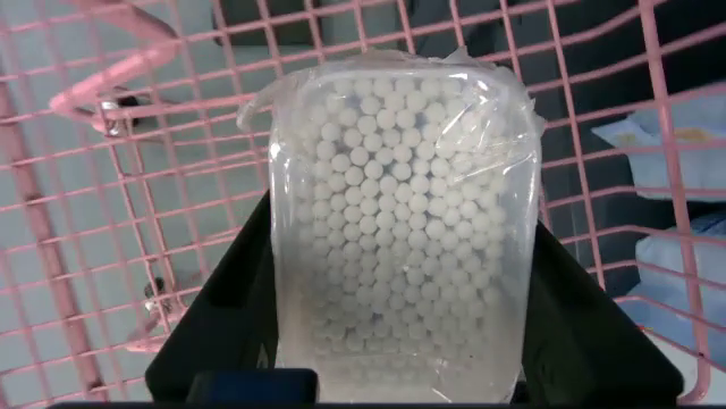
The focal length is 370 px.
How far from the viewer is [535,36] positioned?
1.011ft

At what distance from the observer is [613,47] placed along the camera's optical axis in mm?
302

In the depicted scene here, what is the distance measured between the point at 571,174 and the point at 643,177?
1.96 inches

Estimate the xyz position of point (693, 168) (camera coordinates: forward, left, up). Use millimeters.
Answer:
(247, -219, 28)

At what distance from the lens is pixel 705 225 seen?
0.851 ft

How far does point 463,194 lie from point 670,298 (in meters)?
0.26

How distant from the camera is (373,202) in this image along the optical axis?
0.10 m

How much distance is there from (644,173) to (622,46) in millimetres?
105

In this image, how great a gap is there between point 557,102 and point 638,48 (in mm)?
74

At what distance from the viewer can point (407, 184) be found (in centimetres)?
10.6

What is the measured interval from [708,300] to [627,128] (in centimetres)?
12.4

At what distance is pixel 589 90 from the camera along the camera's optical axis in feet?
0.98

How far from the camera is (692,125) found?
21.7 centimetres

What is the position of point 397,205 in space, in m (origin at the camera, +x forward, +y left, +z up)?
(0.106, -0.010, 0.002)

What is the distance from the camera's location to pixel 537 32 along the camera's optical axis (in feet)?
1.01

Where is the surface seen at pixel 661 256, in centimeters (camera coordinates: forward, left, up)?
(28.1, -22.5, -3.3)

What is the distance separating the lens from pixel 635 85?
295 millimetres
